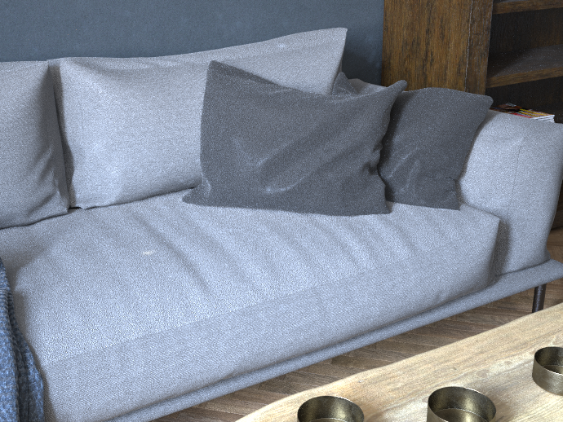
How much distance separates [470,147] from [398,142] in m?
0.19

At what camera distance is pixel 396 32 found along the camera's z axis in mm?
2479

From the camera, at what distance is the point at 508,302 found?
223 centimetres

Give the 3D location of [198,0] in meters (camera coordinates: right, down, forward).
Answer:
(-0.25, -0.64, 2.16)

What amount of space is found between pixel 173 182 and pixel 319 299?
0.56m

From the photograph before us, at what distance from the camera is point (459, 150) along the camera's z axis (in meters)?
1.83

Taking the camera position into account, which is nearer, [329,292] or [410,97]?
[329,292]

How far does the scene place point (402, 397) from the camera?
2.82ft

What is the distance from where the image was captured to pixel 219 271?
4.95ft

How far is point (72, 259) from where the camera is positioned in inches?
60.0

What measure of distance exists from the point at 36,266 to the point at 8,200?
240 millimetres

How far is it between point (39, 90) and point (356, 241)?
82 cm

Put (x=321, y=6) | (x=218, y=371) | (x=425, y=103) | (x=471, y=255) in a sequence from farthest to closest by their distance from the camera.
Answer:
(x=321, y=6) > (x=425, y=103) > (x=471, y=255) > (x=218, y=371)

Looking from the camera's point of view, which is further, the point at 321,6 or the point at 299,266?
the point at 321,6

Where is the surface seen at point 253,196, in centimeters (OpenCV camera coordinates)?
(-7, -3, 173)

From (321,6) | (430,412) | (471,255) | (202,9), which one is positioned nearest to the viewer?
(430,412)

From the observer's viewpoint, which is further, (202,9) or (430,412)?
(202,9)

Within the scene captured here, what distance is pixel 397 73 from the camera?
2515 mm

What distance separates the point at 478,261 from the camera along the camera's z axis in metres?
1.72

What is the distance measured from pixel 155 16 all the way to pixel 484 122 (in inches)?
38.6

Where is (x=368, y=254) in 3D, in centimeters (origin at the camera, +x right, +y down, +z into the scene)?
(19, 10, 163)

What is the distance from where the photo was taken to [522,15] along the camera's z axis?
9.30 feet

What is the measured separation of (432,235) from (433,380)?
0.86 metres
